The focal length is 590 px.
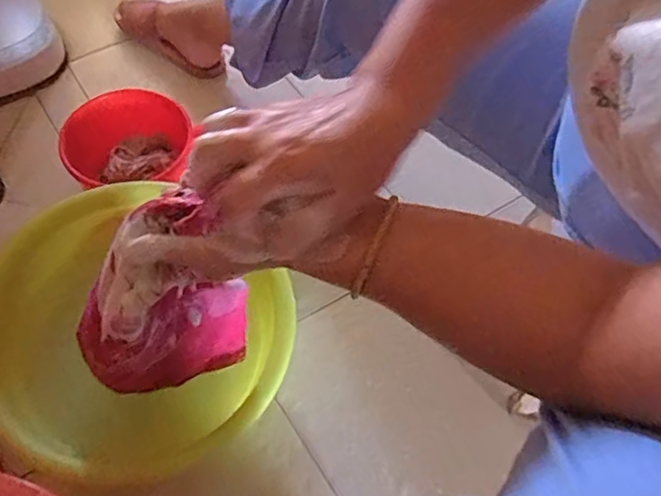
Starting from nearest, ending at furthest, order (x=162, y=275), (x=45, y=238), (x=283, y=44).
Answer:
(x=162, y=275), (x=45, y=238), (x=283, y=44)

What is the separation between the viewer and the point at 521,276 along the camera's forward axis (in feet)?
1.08

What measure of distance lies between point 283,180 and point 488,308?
0.418 ft

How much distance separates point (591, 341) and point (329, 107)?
18.1 centimetres

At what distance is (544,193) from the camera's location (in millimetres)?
578

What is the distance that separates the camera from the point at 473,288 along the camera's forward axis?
33.1 centimetres

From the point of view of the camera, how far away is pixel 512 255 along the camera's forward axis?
33.8cm

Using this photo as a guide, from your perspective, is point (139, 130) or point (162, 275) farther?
point (139, 130)

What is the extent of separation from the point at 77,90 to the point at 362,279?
0.76 m

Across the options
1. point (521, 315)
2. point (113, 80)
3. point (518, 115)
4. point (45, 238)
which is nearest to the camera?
point (521, 315)

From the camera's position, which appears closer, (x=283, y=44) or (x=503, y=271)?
(x=503, y=271)

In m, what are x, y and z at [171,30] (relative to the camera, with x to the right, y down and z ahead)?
(-0.238, -0.326, 0.855)

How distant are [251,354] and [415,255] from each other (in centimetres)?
32.3

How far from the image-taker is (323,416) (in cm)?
68.9

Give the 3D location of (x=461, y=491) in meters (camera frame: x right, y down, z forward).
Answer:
(0.133, 0.255, 0.656)

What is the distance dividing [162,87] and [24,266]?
452mm

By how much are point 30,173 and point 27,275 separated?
0.23 metres

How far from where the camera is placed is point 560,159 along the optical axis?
18.70 inches

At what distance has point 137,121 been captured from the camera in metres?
0.82

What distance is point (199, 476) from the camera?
631 millimetres

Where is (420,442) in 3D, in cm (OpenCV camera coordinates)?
(9.5, 21.5, 68.2)

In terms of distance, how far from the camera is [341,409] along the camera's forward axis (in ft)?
2.28

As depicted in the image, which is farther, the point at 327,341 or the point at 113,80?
the point at 113,80
